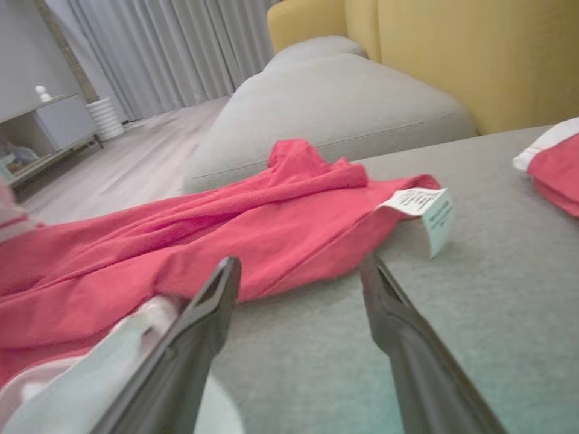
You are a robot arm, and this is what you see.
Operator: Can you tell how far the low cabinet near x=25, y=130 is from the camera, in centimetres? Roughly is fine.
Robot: 223 cm from the camera.
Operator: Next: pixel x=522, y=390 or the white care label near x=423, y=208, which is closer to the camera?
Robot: That's pixel x=522, y=390.
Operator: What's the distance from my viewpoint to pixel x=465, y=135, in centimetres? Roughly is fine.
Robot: 51 cm from the camera.
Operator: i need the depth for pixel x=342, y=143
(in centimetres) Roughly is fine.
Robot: It's 50 cm away.
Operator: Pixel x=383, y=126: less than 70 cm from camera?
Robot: Yep
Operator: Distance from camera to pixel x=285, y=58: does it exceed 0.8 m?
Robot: Yep
